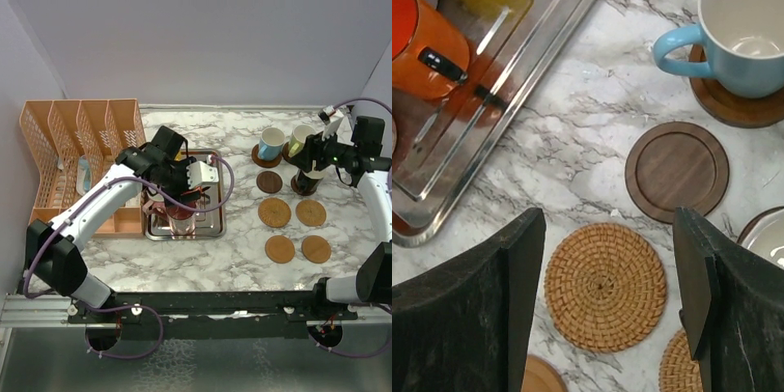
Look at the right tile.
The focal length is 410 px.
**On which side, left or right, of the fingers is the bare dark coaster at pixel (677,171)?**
right

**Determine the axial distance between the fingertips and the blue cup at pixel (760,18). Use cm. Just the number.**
21.3

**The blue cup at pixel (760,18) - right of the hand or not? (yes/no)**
yes

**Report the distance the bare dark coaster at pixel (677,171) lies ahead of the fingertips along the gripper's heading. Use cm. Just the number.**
13.9

